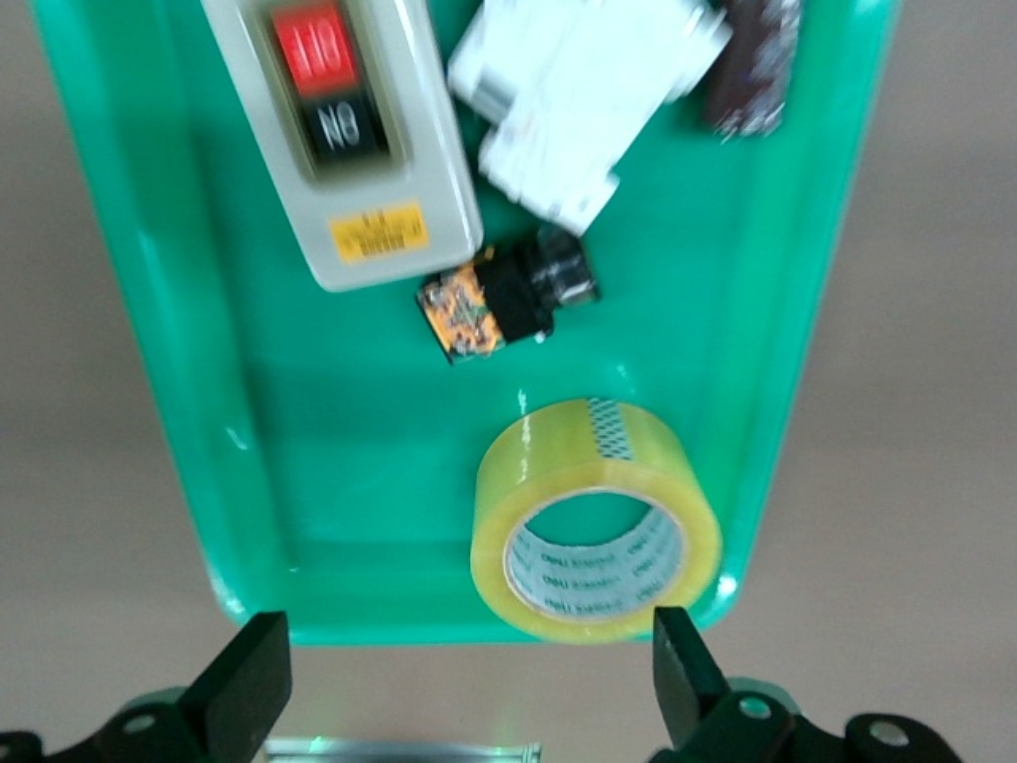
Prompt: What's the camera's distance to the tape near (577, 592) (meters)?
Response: 0.31 m

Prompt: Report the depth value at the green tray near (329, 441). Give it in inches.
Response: 12 in

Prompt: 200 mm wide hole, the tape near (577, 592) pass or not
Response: yes

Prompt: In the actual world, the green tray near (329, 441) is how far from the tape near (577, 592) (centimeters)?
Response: 14 cm

